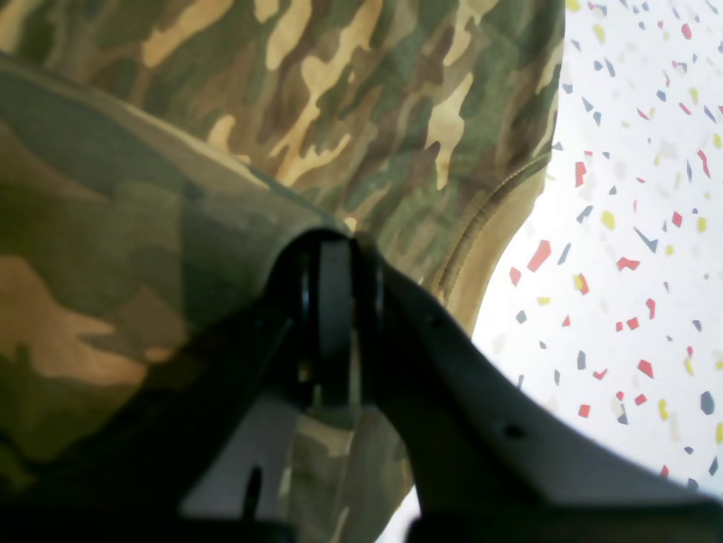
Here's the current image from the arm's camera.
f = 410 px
How distant is the tan collar at column 488, row 227 from the spot at column 469, row 272? 2.6 cm
Find the distance between the spot at column 469, row 272 and the camera. 20.8 cm
How far off is the tan collar at column 488, row 227 from whoever took this picture? 21.4 cm
What's the range from the camera to the spot at column 469, row 132? 21.9 cm
Please report the distance between the lens and the spot at column 506, row 78. 23.0 cm
